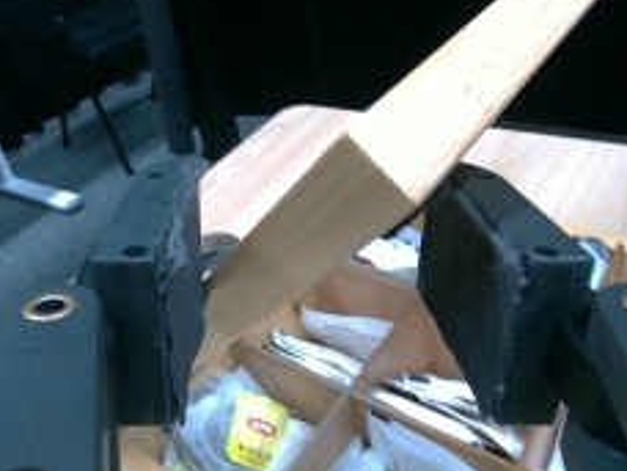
The yellow-labelled sachet is roughly 2 cm across.
Along the camera's viewing axis, the yellow-labelled sachet is 27 cm out.
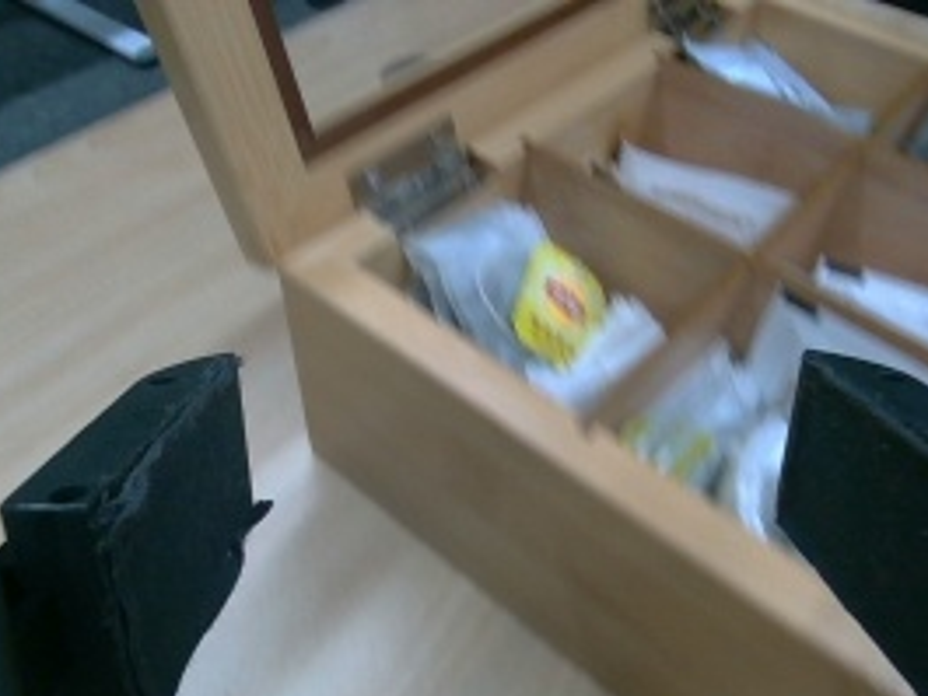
Along the camera's viewing axis, the hinge at 421,176 is 20 cm out.
